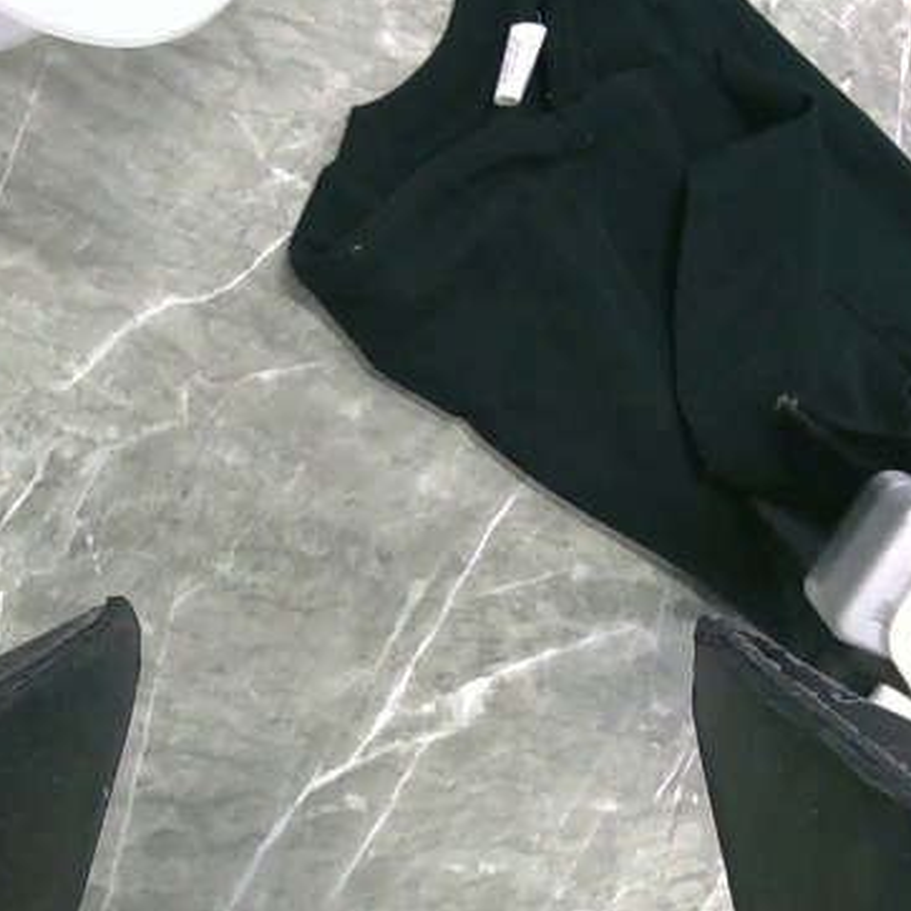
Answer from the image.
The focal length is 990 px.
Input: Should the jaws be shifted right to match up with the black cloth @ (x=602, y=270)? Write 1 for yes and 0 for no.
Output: 1
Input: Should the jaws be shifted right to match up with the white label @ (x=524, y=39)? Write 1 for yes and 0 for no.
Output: 1
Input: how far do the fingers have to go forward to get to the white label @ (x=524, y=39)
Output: 285 millimetres
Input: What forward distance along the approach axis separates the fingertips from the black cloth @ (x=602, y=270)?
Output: 237 millimetres
